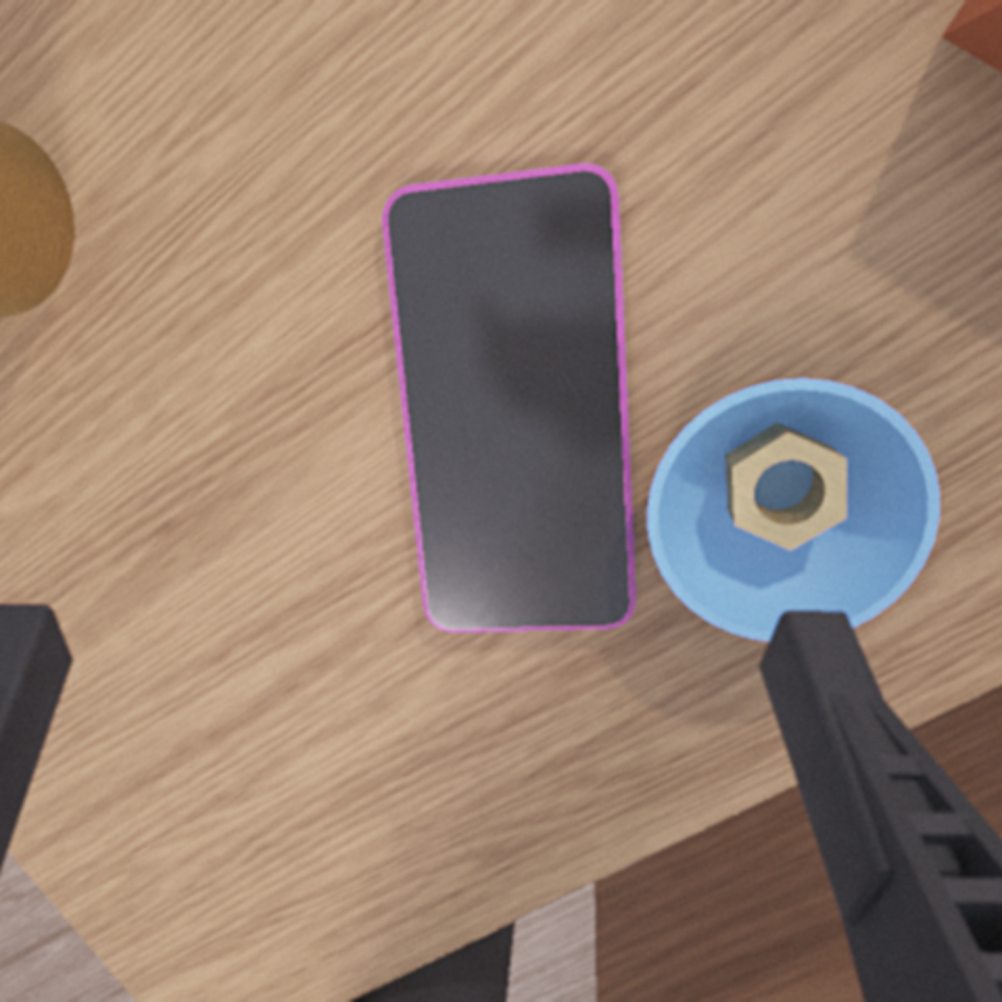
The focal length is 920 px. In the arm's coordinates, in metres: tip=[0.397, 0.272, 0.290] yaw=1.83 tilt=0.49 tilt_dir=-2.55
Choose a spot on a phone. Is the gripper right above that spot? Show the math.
Phone: pixel (514, 397)
Going straight down, the gripper lands at: (530, 361)
Error right in the picture: about -0.005 m
Error up in the picture: about -0.012 m
Picture right, in the arm's axes = (cos(yaw), sin(yaw)) = (cos(1.83), sin(1.83)) = (-0.256, 0.967)
Picture up, in the arm's axes = (-sin(yaw), cos(yaw)) = (-0.967, -0.256)
Move = error right * picture right + error up * picture up = -0.005 * (-0.256, 0.967) + (-0.012) * (-0.967, -0.256) = (0.013, -0.002) m
Goal = tip + move = (0.397, 0.272) + (0.013, -0.002) = (0.410, 0.270) m
Length of the move = sqrt(0.013^2 + (-0.002)^2) = 0.013 m
Lined up (within 0.02 m)? 0.013 < 0.02, so yes
